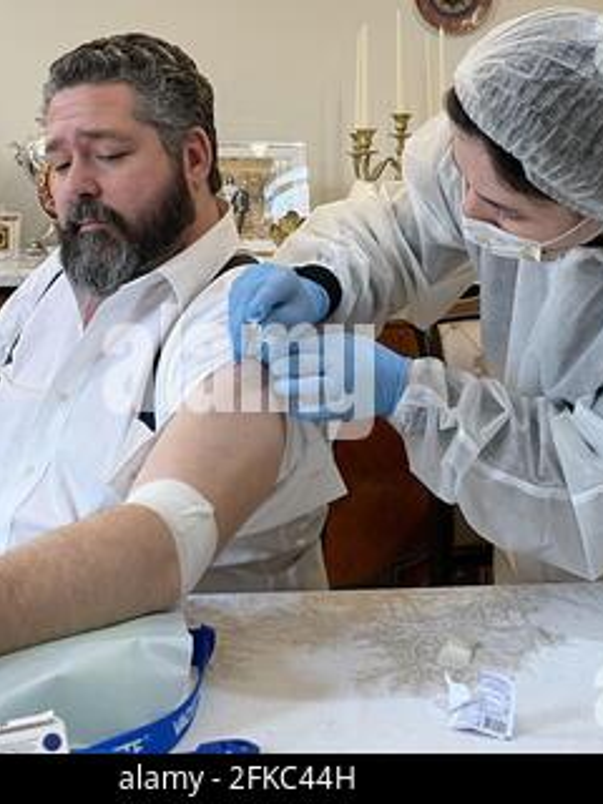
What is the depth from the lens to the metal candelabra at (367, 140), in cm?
246.9
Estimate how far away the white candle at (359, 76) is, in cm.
256.4
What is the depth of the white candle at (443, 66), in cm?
266.6
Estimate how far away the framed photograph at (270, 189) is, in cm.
250.6
